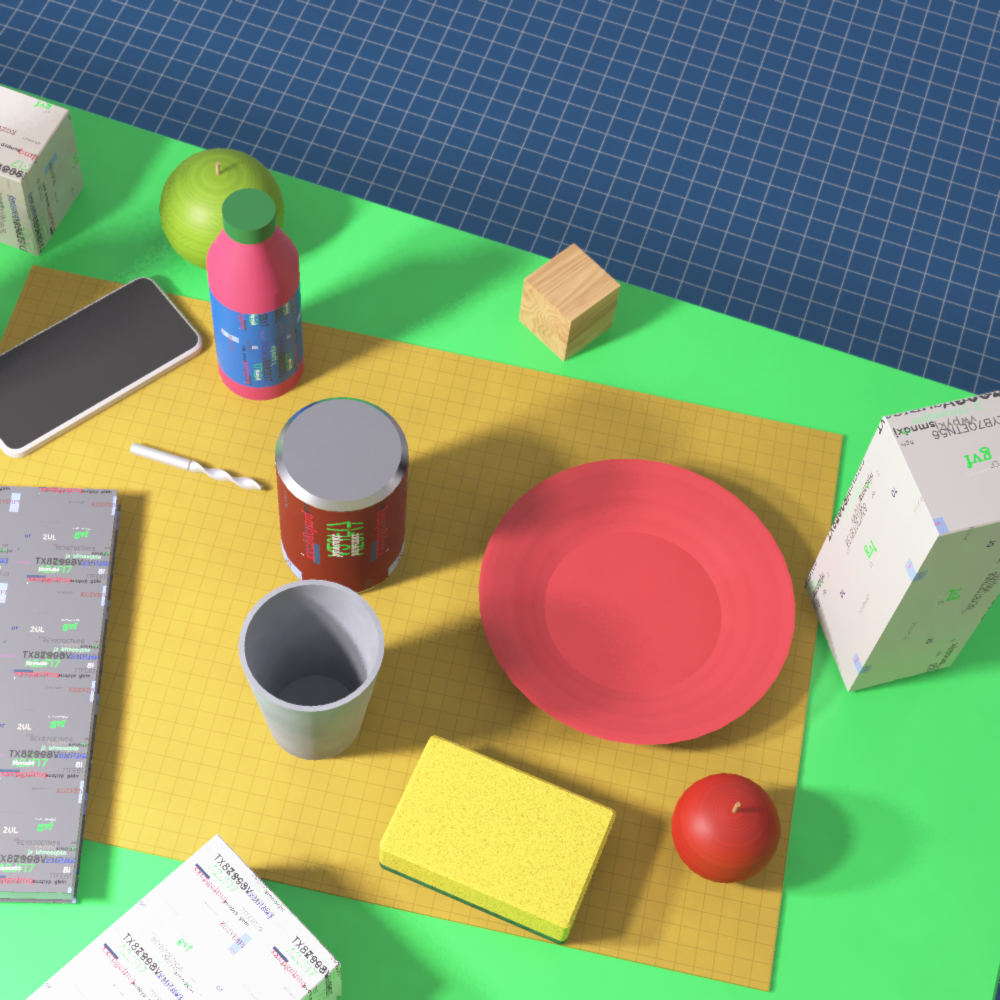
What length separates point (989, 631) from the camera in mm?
1126

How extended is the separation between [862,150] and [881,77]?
117mm

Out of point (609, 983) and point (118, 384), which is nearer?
point (609, 983)

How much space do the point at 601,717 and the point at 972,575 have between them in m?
0.223

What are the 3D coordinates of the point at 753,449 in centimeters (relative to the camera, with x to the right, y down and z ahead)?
(16.0, -3.2, 117.6)

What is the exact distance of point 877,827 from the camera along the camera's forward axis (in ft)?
3.475

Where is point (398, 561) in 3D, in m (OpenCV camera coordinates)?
(-0.061, 0.037, 1.112)

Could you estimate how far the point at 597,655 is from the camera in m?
1.093

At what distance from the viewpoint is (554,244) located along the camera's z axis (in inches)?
79.65

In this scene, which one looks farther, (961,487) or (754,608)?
(754,608)

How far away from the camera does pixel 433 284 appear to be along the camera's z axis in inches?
48.21

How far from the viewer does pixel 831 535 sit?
1067 mm

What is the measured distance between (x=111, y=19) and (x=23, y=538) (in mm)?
1209

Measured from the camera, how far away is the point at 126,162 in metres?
1.257

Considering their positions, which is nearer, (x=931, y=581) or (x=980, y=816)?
(x=931, y=581)

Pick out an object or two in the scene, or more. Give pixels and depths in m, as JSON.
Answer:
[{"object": "phone", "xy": [90, 363], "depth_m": 1.164}, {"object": "cup", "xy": [312, 664], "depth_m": 1.065}]

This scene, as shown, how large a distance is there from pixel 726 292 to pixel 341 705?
3.740 feet

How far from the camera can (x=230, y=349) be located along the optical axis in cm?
112.6
